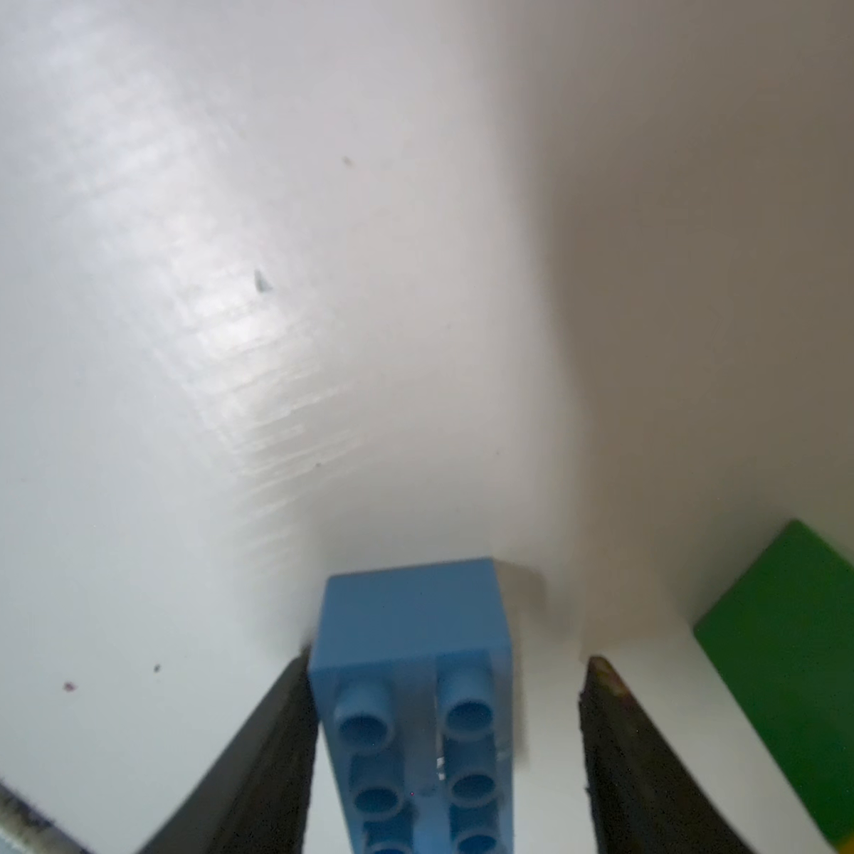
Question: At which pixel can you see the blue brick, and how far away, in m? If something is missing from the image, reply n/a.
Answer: <414, 613>, 0.079m

